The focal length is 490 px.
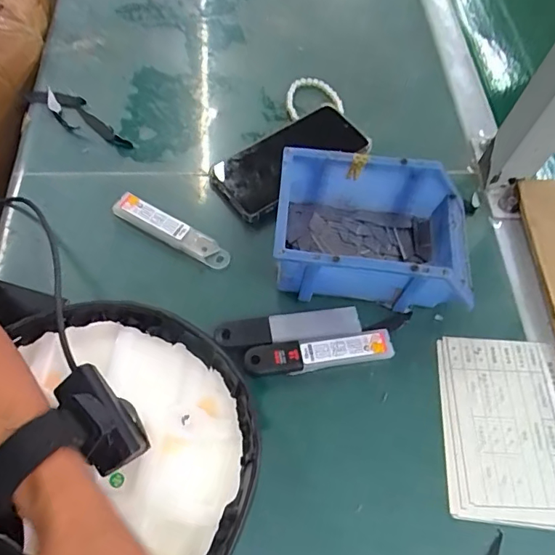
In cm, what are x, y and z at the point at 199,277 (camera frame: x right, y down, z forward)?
(-7.5, 0.0, 45.9)

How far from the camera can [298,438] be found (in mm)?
394

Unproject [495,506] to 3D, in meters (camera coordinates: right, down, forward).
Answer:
(0.168, 0.177, 0.383)

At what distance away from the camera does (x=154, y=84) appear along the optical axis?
1.877ft

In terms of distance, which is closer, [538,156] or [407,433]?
[407,433]

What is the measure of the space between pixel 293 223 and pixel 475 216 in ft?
0.625

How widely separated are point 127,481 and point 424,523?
0.734ft

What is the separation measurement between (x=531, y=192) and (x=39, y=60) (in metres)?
0.579

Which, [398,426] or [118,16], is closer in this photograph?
[398,426]

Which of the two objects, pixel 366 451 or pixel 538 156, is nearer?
pixel 366 451

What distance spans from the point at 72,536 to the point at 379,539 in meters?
0.231

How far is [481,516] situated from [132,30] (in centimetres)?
65.7

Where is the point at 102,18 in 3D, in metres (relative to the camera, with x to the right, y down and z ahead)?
(-0.228, -0.336, 0.632)

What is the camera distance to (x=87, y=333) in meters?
0.375

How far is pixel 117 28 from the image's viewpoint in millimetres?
628

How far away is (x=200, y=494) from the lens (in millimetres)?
325

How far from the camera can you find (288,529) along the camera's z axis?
0.364 meters

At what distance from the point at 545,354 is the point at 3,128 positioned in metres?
0.638

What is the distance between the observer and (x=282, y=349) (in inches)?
16.44

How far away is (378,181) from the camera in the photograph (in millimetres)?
460

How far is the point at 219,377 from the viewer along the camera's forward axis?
365 mm

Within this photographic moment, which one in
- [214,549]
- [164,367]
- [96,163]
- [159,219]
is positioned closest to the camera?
[214,549]

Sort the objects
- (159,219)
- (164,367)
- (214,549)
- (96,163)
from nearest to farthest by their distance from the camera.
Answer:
(214,549) → (164,367) → (159,219) → (96,163)
